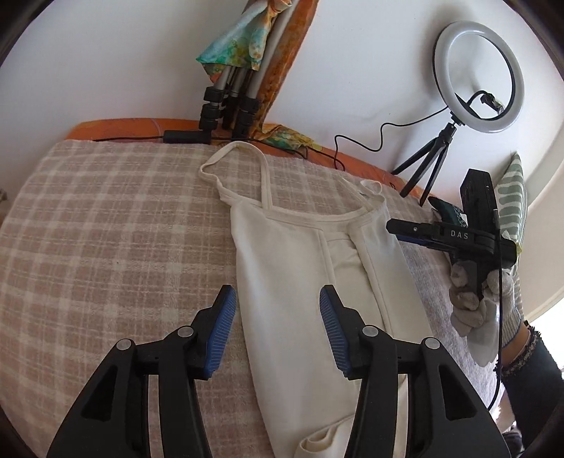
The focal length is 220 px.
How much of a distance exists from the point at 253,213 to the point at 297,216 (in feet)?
0.173

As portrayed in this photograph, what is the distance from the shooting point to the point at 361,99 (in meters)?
0.312

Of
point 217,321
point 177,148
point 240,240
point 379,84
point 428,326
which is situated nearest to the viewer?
point 217,321

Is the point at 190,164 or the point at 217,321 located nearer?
the point at 217,321

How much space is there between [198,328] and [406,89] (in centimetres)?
46.6

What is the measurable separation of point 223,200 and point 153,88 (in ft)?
0.788

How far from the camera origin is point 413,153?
0.423m

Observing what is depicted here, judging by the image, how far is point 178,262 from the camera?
0.159 meters

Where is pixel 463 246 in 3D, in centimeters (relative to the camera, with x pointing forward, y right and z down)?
(16.2, 19.2, 1.4)

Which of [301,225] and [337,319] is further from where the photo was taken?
[301,225]

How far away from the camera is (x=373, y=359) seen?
58 mm

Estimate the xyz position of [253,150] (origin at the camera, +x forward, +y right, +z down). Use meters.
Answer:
(0.277, -0.033, -0.112)

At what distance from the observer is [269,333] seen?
0.142 m

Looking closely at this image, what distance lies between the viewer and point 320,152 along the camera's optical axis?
1.188 ft

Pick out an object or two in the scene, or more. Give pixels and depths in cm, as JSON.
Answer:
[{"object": "checked blanket", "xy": [106, 247], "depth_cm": 14.0}]

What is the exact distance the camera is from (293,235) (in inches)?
8.16

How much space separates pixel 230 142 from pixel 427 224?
0.931ft

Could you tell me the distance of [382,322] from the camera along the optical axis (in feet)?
0.615
